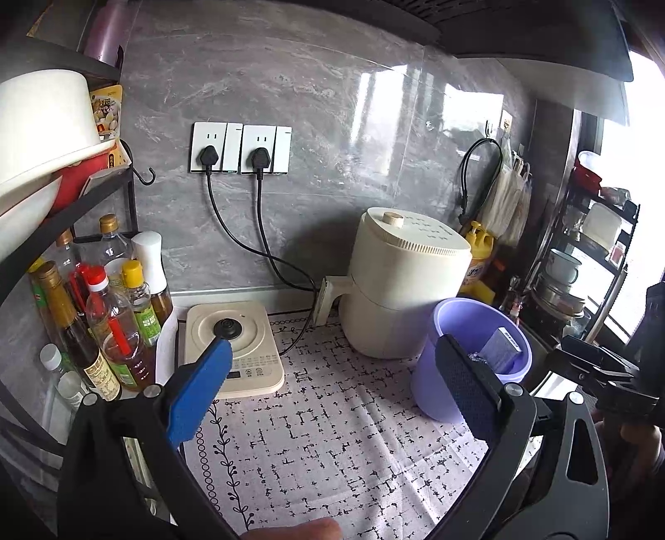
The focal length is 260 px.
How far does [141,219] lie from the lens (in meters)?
0.370

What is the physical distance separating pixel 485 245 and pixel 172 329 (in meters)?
0.863

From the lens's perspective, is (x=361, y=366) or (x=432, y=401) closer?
(x=432, y=401)

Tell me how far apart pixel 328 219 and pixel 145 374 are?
46.2 centimetres

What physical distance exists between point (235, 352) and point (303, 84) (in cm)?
48.8

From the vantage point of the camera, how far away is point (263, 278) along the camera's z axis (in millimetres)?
543

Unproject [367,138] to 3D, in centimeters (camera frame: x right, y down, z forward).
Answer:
(7.1, -26.0, 46.9)

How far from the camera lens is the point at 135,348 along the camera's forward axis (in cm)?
28.7

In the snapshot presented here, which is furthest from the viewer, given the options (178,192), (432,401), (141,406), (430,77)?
(430,77)

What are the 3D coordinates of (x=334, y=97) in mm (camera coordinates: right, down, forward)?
(5, -315, 402)

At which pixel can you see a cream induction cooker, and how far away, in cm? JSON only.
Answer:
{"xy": [237, 347], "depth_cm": 42.0}

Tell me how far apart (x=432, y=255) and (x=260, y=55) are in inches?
17.39

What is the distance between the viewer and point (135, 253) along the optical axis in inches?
13.01

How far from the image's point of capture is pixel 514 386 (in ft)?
0.219

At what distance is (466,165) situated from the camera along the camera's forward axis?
59.6cm

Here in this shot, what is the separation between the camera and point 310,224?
20.59 inches

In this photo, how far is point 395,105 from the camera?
0.451 metres

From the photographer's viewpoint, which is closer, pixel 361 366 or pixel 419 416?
pixel 419 416
